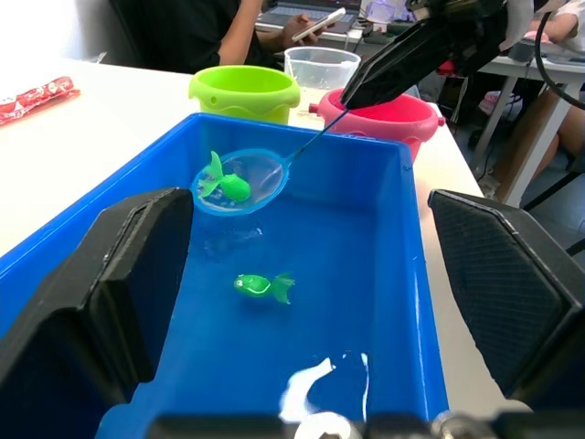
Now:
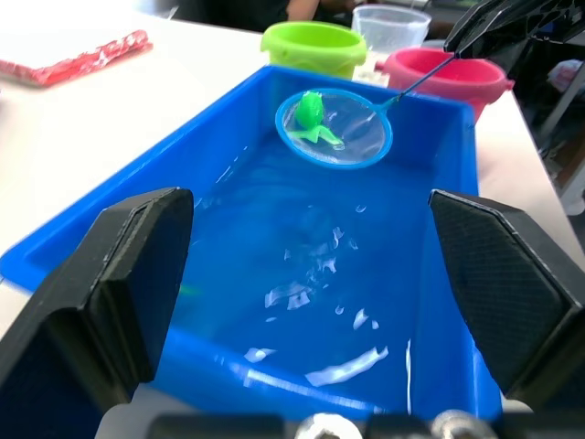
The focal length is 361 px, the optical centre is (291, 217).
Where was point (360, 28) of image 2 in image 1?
[292, 69]
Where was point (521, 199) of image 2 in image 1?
hidden
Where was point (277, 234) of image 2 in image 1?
[212, 302]
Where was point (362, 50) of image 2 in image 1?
[295, 93]
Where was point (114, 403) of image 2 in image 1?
on the gripper
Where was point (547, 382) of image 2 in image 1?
on the gripper
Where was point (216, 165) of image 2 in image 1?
hidden
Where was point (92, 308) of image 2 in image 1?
on the gripper
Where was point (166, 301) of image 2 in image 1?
on the gripper
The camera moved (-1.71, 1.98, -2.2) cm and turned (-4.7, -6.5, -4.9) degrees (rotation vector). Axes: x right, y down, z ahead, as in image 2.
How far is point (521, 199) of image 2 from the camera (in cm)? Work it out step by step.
Same point in image 1: hidden, so can't triangulate
Estimated depth ≈ 35.3 cm
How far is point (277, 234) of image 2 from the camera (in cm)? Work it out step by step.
Same point in image 1: (212, 302)
Lens distortion: small
With the camera's turn undone = (212, 302) rotated by (4.7, 6.5, 4.9) degrees = (249, 265)
Shift in y = 265 - 234 = 31 px
Pixels from centre = 265 - 217 = 48 px
Depth = (focal length * move down - pixels from centre * move ahead) / shift = (361 * 1.98 - 48 * (-2.2)) / 31 = (714.78 - (-105.6)) / 31 = 820.38 / 31 = 26.5 cm
